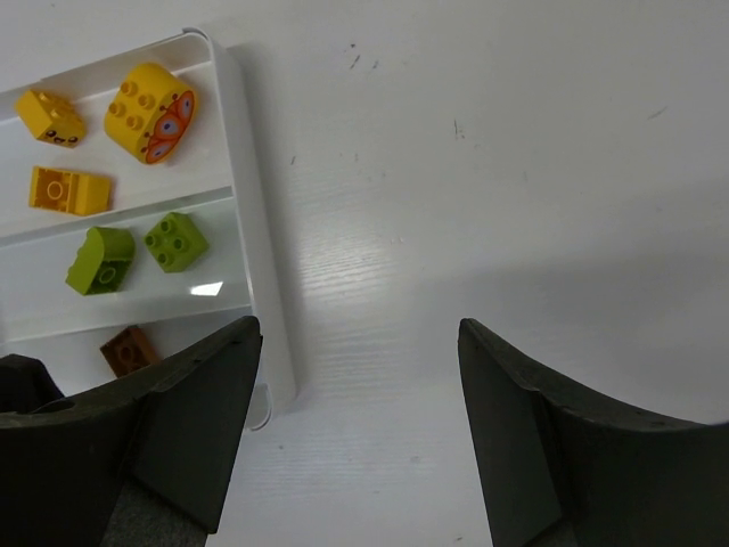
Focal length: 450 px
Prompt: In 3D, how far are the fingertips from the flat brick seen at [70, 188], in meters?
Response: 0.290 meters

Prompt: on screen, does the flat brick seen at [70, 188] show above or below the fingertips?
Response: above

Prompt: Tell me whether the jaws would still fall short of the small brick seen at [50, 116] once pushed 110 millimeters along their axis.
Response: yes

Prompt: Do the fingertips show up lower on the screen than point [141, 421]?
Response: no

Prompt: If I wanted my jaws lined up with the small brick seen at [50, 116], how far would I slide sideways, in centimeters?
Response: 22.8 centimeters to the left

